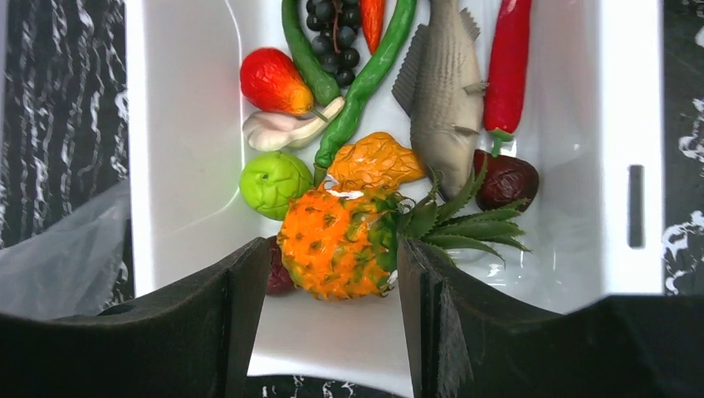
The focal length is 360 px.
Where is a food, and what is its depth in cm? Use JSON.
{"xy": [277, 177], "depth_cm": 31.7}
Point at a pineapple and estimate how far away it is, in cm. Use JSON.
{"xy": [343, 225], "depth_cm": 26.0}
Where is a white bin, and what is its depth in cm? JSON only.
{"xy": [588, 133], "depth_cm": 18.0}
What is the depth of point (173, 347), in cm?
6.6
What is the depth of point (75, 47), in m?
0.493
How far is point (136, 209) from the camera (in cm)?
26.4
